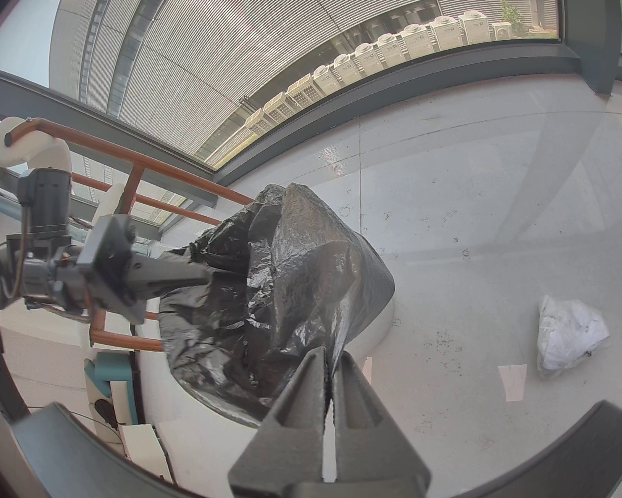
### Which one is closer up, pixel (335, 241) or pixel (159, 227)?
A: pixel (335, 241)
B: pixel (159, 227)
A

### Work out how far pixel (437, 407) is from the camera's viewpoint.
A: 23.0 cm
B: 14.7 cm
A

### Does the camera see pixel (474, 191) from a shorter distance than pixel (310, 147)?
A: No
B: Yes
B

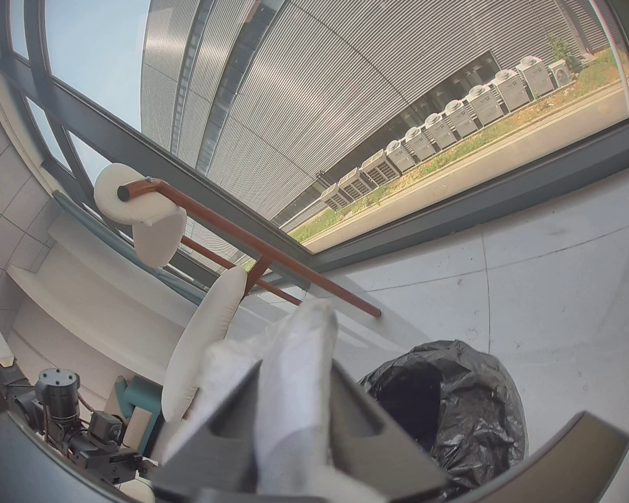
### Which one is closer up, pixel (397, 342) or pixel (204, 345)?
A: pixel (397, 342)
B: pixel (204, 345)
B

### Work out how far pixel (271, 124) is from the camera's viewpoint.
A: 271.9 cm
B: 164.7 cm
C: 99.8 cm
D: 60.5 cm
D

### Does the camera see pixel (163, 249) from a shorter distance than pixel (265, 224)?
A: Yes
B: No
A

